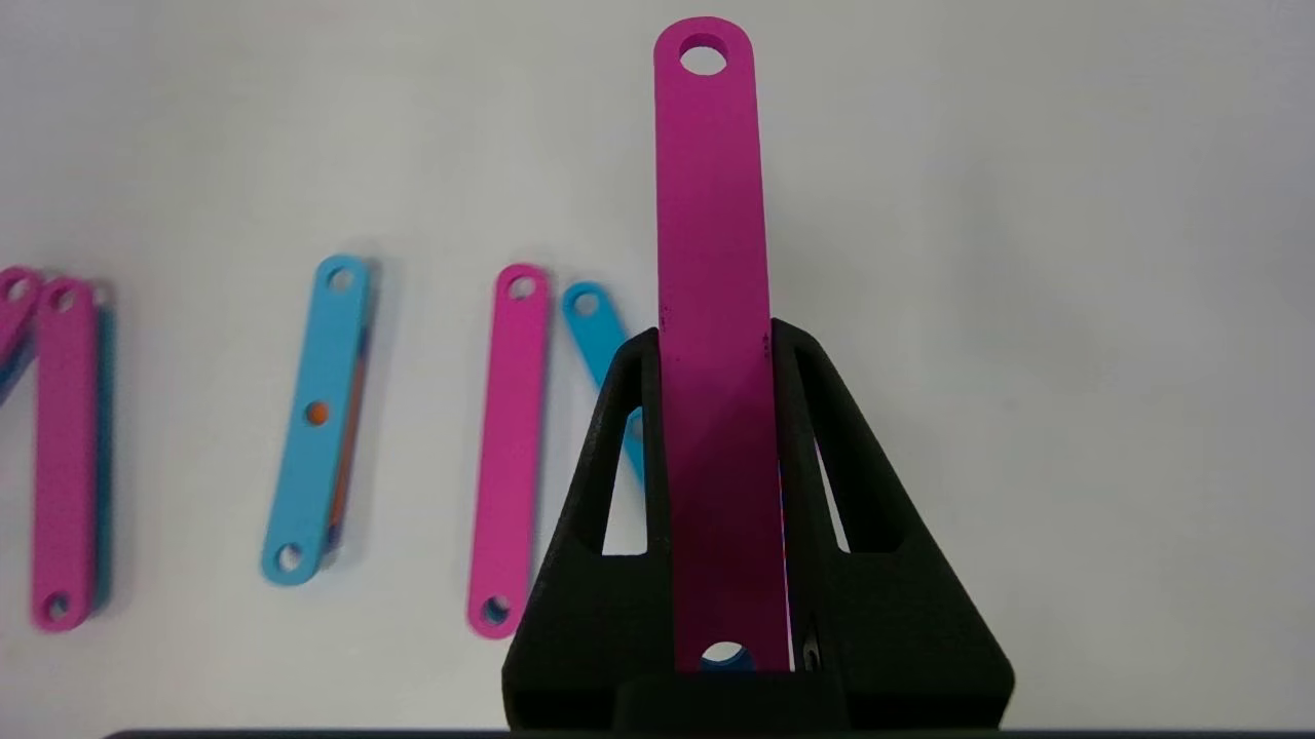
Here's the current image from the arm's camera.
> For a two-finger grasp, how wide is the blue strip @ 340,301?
Approx. 0.021 m.
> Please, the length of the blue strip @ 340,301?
Approx. 0.118 m.
